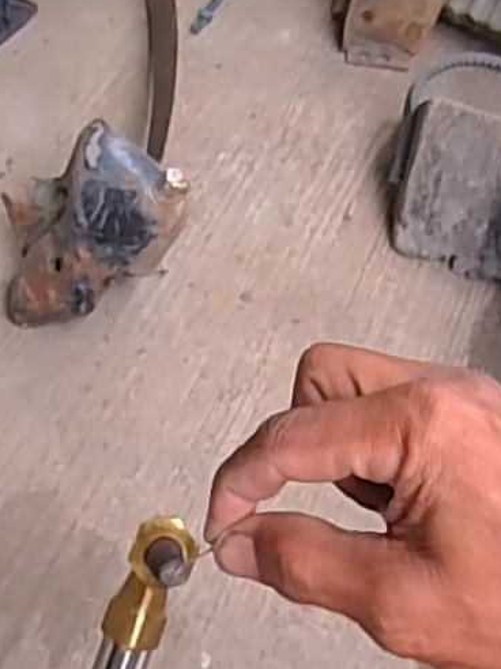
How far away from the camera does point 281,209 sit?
946 millimetres

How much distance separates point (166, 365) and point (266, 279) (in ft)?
0.48

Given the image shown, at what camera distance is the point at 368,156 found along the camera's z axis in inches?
39.20

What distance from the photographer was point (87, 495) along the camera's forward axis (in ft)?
2.42

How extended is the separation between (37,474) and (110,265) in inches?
7.45

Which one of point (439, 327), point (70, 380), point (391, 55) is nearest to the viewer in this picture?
point (70, 380)

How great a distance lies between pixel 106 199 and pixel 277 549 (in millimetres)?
538

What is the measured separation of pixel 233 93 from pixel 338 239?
0.24 m

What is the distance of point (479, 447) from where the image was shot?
243 millimetres

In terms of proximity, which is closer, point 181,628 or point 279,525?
point 279,525

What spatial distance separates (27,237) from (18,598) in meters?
0.33

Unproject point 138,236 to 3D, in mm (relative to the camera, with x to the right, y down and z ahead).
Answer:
(-97, -85, 761)

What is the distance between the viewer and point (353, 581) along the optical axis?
0.25 m

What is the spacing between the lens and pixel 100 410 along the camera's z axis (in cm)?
78.3

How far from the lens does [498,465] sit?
0.24 metres

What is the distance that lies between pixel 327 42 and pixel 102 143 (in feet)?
1.51

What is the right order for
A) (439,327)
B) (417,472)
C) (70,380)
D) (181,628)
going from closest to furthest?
(417,472) < (181,628) < (70,380) < (439,327)

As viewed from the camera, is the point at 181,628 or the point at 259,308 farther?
the point at 259,308

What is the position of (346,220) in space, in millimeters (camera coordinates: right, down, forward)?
(103, -123, 944)

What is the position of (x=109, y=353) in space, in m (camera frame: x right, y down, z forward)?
(-0.130, 0.017, 0.814)

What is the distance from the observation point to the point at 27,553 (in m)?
0.71

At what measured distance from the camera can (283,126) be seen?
1013mm

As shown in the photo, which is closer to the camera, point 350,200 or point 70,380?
point 70,380
